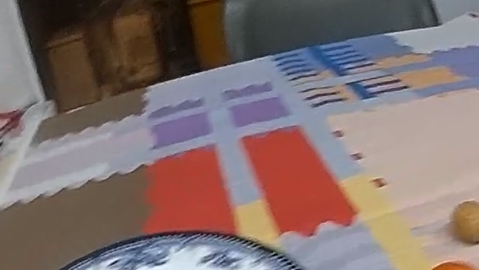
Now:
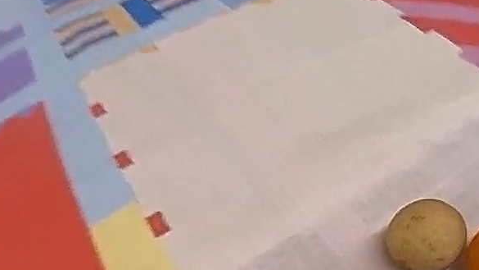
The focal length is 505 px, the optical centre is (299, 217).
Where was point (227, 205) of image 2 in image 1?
[417, 180]
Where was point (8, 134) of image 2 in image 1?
[276, 136]
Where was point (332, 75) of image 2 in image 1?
[477, 135]
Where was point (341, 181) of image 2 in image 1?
[478, 178]
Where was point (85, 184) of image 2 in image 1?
[334, 163]
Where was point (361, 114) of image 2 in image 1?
out of view
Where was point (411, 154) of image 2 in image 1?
out of view
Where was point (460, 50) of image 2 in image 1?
out of view
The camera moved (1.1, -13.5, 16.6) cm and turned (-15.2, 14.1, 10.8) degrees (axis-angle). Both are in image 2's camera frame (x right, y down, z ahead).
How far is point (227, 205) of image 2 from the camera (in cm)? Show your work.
In image 1: (417, 180)
Lens distortion: small
Corrected for the turn = (417, 180) rotated by (15.2, -14.1, -10.8) degrees = (272, 31)
Parallax in y = 31 − 205 = -174 px
Pixels from centre = 31 − 217 = -186 px
Depth = (focal length × move down − pixels from centre × move ahead) ÷ parallax = (505 × (-13.5) − (-186) × 16.6) ÷ (-174) = (-6817.5 − (-3087.6)) ÷ (-174) = -3729.9 ÷ (-174) = 21.4 cm
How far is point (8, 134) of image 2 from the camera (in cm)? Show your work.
In image 1: (276, 136)
Lens distortion: too large to triangulate
Estimated depth ≈ 26.1 cm
